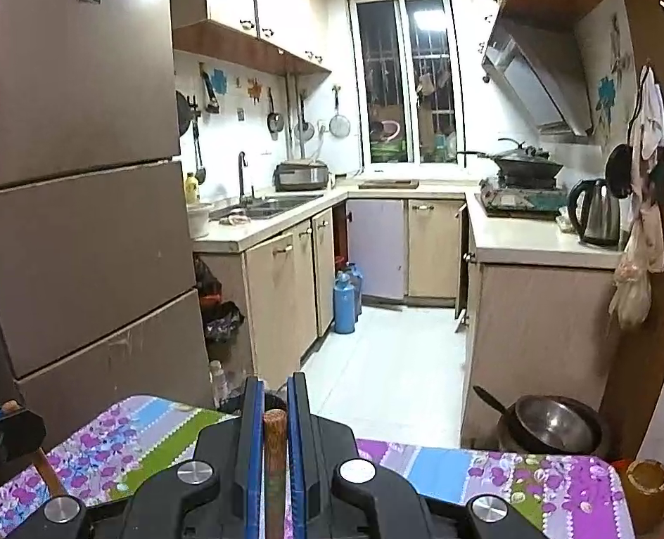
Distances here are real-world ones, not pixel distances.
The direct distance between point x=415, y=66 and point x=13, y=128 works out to 297.0 cm.
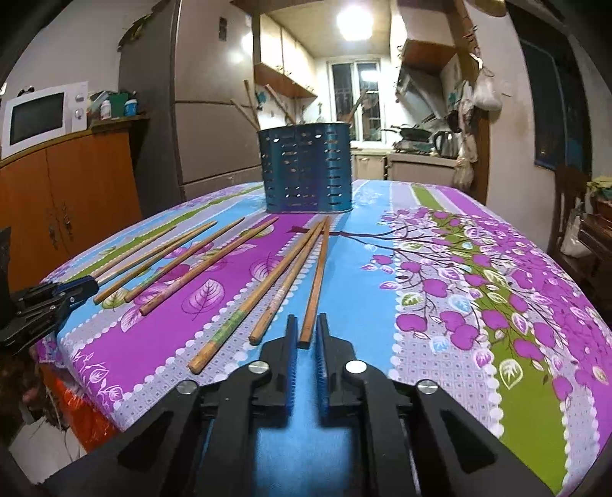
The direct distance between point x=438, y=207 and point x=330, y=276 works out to 30.9 cm.
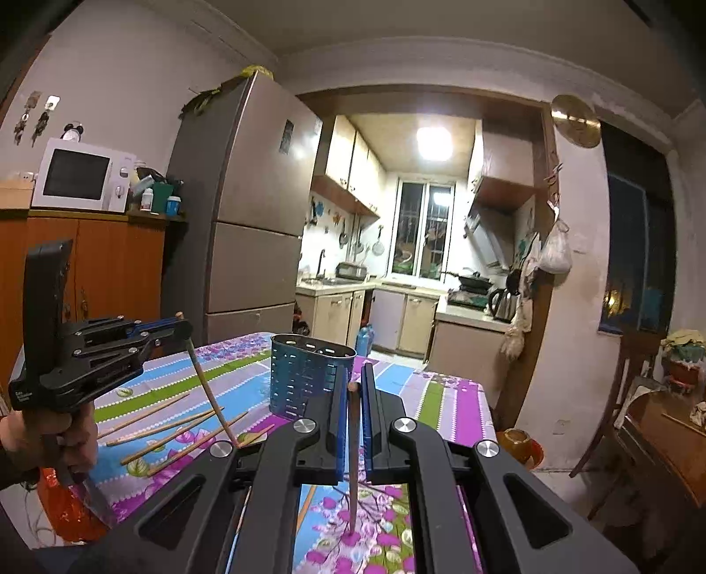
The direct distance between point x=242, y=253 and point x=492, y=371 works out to 150.2 cm.
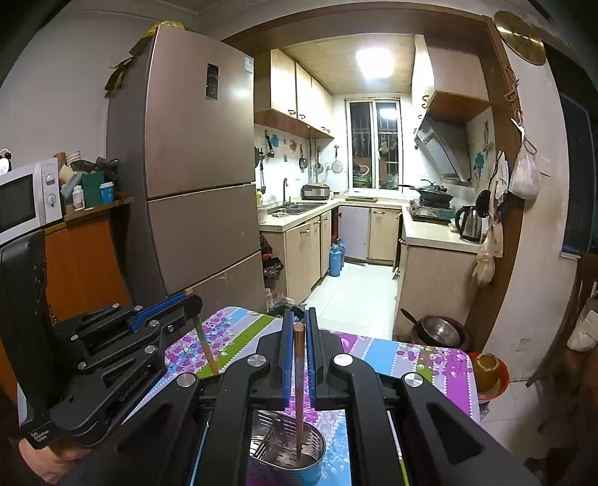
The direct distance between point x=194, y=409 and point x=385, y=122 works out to 345.0 cm.
